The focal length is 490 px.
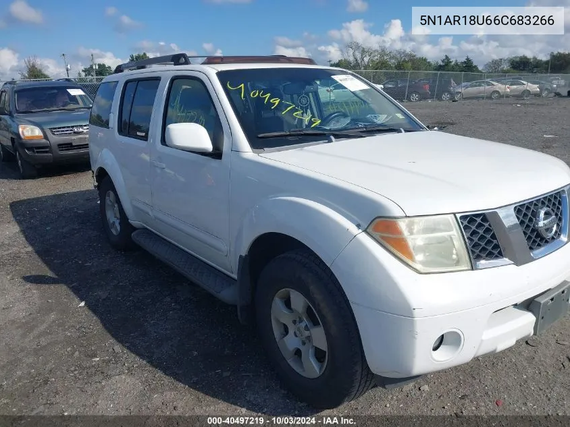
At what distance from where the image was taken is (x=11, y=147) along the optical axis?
10.3 metres

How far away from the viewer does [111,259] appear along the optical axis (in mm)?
5291

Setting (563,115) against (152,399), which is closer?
(152,399)

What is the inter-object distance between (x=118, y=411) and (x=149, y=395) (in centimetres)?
20

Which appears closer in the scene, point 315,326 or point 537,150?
point 315,326

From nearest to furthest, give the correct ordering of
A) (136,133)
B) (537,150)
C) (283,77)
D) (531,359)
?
(531,359) < (283,77) < (136,133) < (537,150)

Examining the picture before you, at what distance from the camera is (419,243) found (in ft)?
7.27

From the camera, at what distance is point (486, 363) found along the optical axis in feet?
10.4

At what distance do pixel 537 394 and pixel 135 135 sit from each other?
149 inches

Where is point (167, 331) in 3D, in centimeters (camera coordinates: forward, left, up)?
(374, 90, -91)

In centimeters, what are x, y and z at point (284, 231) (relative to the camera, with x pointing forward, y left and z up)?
(263, 0, -10)

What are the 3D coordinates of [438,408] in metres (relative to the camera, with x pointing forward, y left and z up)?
(2.78, -0.88, -1.12)

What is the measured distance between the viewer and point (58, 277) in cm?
487

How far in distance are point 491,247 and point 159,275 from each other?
339 cm

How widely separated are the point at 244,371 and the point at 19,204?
636 cm

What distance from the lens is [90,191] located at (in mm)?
8521

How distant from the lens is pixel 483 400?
2.83 meters

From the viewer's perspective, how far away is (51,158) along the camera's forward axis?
9536mm

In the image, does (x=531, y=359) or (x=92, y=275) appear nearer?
(x=531, y=359)

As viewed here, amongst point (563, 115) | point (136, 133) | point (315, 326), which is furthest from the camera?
point (563, 115)

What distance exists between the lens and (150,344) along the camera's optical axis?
356cm

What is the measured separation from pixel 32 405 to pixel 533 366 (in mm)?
3146

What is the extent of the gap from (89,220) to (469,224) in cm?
582
